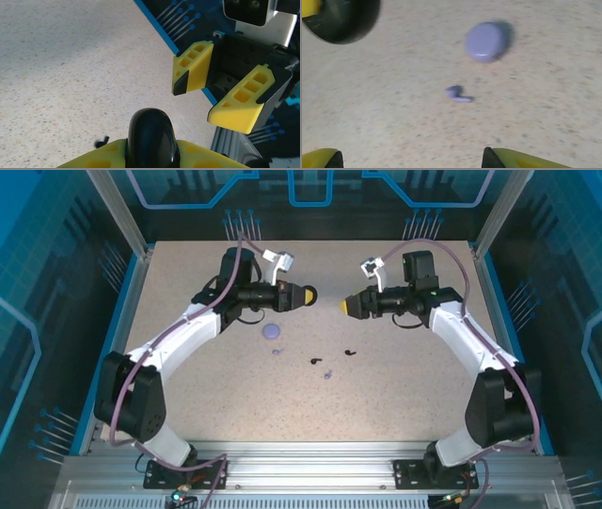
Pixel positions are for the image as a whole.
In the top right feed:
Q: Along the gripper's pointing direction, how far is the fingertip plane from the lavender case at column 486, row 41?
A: 25.8 cm.
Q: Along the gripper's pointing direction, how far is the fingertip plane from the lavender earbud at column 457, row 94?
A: 24.0 cm.
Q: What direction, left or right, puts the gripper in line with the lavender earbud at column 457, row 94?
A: The lavender earbud at column 457, row 94? right.
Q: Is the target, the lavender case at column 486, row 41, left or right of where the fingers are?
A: It's right for the lavender case at column 486, row 41.
